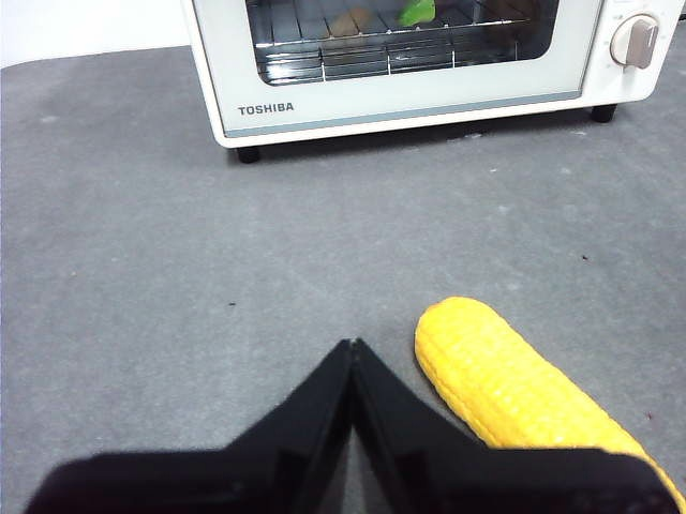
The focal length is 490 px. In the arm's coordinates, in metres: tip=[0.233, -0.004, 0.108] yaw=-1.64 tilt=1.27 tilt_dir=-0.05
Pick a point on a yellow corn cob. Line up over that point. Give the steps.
Yellow corn cob: pixel (515, 391)
Where the gripper would land: below the image
Gap right in the image: about 0.059 m
Gap up in the image: about 0.038 m
Image right, in the arm's axes = (cos(yaw), sin(yaw)) = (cos(-1.64), sin(-1.64)) = (-0.069, -0.998)
Image up, in the arm's axes = (-sin(yaw), cos(yaw)) = (0.998, -0.069)
Move = gap right * image right + gap up * image up = 0.059 * (-0.069, -0.998) + 0.038 * (0.998, -0.069) = (0.034, -0.062) m
New position = tip + move = (0.233, -0.004) + (0.034, -0.062) = (0.267, -0.066) m
Length of the move = sqrt(0.034^2 + (-0.062)^2) = 0.071 m
Lined up before moving (within 0.02 m)? 0.071 >= 0.02, so no
